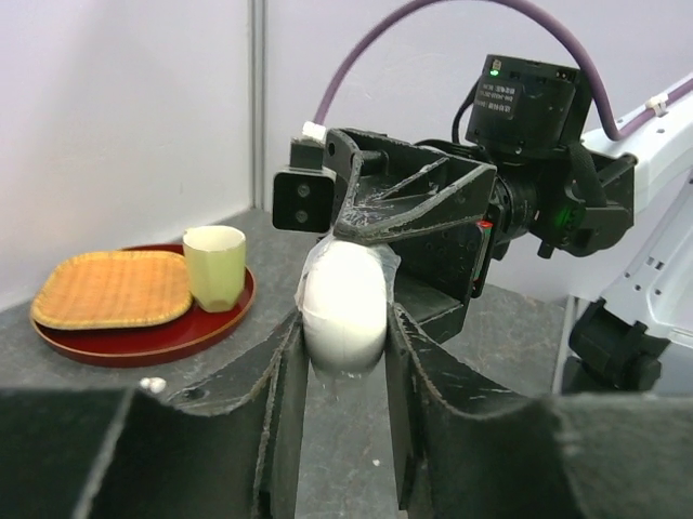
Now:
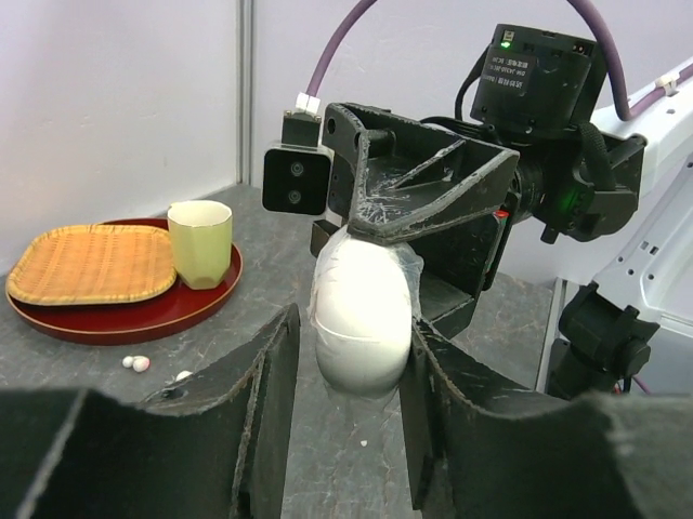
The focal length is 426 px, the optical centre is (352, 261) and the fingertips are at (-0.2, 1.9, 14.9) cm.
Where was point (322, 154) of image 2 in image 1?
[326, 176]
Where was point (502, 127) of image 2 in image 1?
[493, 148]
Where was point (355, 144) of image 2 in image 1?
[350, 163]
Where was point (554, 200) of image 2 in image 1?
[549, 217]
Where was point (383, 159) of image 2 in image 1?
[377, 177]
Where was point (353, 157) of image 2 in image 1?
[348, 175]
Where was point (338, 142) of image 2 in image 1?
[337, 163]
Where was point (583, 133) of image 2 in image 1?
[571, 153]
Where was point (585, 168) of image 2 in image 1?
[576, 185]
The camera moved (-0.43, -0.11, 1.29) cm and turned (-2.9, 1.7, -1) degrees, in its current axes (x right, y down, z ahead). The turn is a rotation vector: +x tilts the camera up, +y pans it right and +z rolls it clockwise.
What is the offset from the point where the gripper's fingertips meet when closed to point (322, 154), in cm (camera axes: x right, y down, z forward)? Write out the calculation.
Same point in image 1: (326, 176)
Lens distortion: small
Without the rotation = (326, 176) rotated by (2.9, -1.7, 1) degrees = (315, 153)
Shift in x = 315 - 322 = -7 px, too small to triangulate
Depth ≈ 24.8 cm
Right of the camera = (x - centre x) × depth / focal length = (322 - 352) × 24.8 / 426 = -1.7 cm
Down from the camera = (y - centre y) × depth / focal length = (154 - 261) × 24.8 / 426 = -6.2 cm
From the fingertips = (right, down, depth) - fingertips = (-1.7, -6.2, 24.8) - (-0.2, 1.9, 14.9) = (-1.5, -8.1, 9.9) cm
If I closed now, would that point be between the fingertips? no
